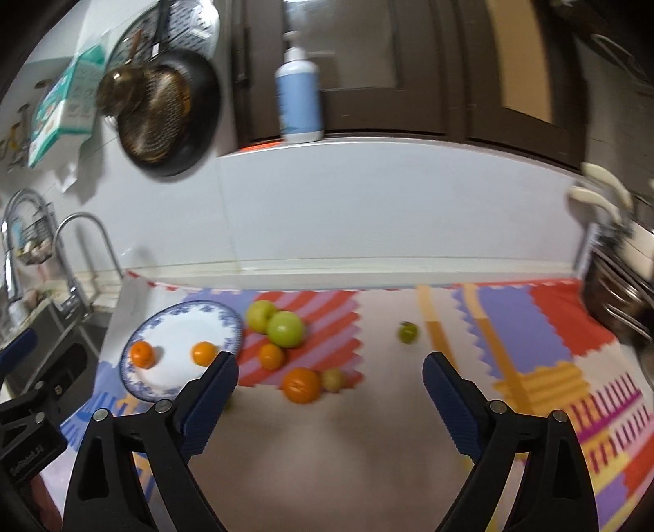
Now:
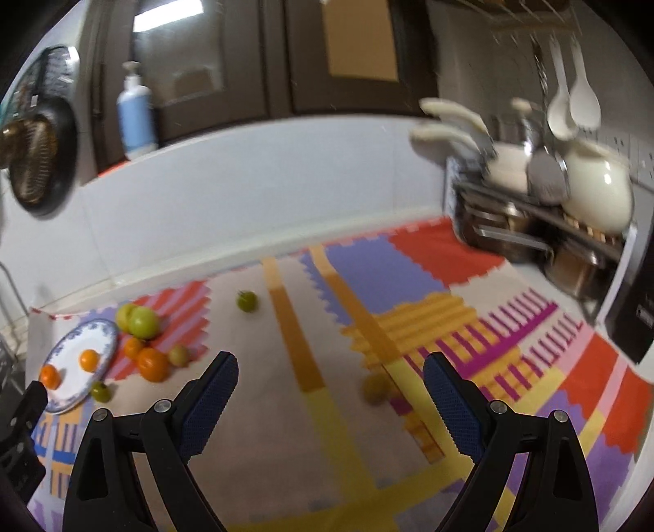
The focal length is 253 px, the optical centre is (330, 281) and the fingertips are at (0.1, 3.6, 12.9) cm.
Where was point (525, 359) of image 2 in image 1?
[610, 440]
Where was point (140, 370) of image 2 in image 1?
[281, 385]
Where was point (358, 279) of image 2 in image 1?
[505, 330]
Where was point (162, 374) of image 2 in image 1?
[311, 396]
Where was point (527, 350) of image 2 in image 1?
[613, 431]
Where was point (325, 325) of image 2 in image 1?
[480, 375]
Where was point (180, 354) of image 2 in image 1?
[336, 379]
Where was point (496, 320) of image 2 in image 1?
[600, 398]
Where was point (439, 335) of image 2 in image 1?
[563, 405]
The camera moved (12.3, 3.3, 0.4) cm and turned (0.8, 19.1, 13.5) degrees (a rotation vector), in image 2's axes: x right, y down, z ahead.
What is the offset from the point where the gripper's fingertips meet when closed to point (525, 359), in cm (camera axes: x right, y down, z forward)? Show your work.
Same point in image 1: (610, 440)
Lens distortion: too large to triangulate
Depth ≈ 21.7 cm
Right of the camera ≈ 22.5 cm
Down from the camera ≈ 9.0 cm
Offset = (right, down, depth) − fingertips = (22.5, 9.0, 21.7) − (0.1, 3.6, 12.9) = (22.4, 5.4, 8.8) cm
Would the fingertips close on that exact spot? no
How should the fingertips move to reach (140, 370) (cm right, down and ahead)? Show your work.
Same point in image 1: (281, 385)
Lens distortion: too large to triangulate
Depth ≈ 21.8 cm
Right of the camera ≈ -22.2 cm
Down from the camera ≈ 10.3 cm
Offset = (right, down, depth) − fingertips = (-22.2, 10.3, 21.8) − (0.1, 3.6, 12.9) = (-22.3, 6.7, 8.9) cm
Would the fingertips close on that exact spot? no
